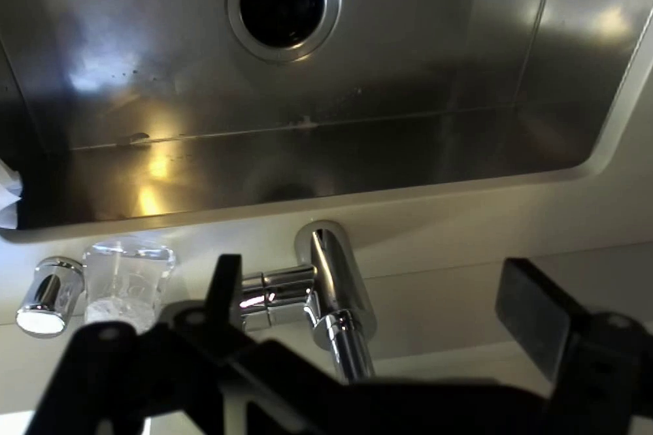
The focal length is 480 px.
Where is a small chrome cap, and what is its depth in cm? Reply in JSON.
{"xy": [51, 299], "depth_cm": 40.8}
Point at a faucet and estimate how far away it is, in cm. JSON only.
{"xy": [338, 287], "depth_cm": 39.3}
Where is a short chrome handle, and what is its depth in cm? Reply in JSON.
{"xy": [285, 289], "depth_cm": 39.7}
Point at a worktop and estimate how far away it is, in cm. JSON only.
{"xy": [635, 202], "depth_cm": 49.5}
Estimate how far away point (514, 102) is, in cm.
59.1
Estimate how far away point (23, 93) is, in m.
0.508
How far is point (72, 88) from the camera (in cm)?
51.4
